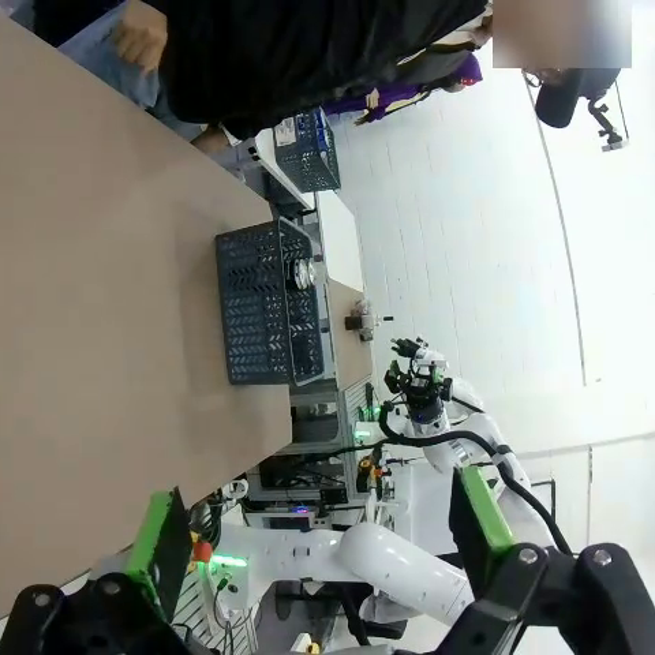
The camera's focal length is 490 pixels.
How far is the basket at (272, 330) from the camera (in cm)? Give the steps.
True size: about 27.4 cm
Opposite edges: (261, 226), (277, 382)
Size in pixels = sqrt((277 - 261)^2 + (382 - 226)^2) = 157 px
Depth = focal length * true size / size in pixels = 490 * 27.4 / 157 = 85.5 cm
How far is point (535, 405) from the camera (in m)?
3.81
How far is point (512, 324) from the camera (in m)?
3.89
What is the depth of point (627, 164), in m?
3.47
